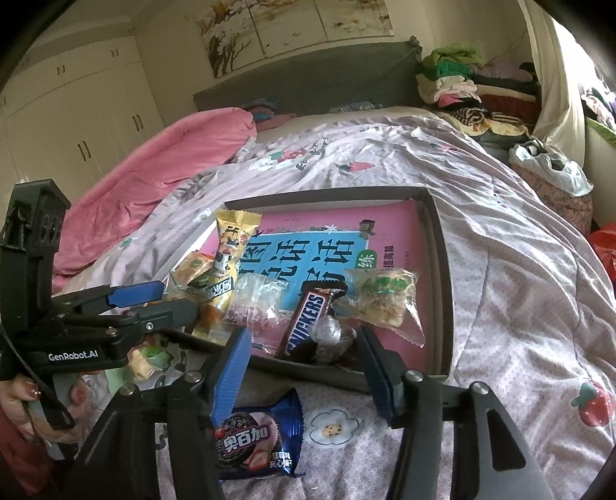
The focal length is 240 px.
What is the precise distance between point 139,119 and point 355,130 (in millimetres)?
2670

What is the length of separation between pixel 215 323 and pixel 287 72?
220.2cm

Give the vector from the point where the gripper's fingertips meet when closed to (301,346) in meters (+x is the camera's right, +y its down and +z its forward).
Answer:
(-0.004, 0.013, 0.018)

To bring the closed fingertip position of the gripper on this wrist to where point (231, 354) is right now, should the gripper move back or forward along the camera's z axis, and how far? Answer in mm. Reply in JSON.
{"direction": "back", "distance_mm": 40}

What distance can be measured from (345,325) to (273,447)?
8.7cm

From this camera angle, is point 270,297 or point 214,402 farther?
point 270,297

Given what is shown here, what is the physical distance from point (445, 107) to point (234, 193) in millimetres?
1450

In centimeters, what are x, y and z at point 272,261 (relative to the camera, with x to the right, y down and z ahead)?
(-3.5, -0.8, 25.5)

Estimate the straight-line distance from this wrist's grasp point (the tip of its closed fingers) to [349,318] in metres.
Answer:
0.03

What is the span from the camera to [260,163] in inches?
21.55

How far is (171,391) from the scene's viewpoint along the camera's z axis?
63mm

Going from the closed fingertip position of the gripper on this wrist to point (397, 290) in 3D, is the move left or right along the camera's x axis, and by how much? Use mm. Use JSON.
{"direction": "right", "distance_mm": 58}

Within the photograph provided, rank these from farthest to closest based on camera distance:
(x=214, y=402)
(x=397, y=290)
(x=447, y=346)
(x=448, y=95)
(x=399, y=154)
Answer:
(x=448, y=95) → (x=399, y=154) → (x=397, y=290) → (x=447, y=346) → (x=214, y=402)

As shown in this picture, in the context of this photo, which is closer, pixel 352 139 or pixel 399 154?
pixel 399 154

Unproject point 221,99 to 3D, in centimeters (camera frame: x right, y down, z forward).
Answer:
(-83.6, -168.7, 178.5)

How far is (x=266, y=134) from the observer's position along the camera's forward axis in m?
1.24

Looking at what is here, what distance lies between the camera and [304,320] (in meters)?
0.17

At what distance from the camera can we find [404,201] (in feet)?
0.86

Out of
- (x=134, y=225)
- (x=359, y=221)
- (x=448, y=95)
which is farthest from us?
(x=448, y=95)

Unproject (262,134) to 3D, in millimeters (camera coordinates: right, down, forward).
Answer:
(-265, -834, 1277)

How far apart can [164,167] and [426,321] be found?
83.6 centimetres

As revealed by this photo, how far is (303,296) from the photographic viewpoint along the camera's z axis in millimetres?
186

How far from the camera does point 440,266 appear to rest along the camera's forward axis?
0.17 m

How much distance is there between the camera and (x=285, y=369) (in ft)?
0.46

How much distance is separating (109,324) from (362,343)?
0.14 m

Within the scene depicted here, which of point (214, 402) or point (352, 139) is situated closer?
point (214, 402)

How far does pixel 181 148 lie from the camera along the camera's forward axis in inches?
27.61
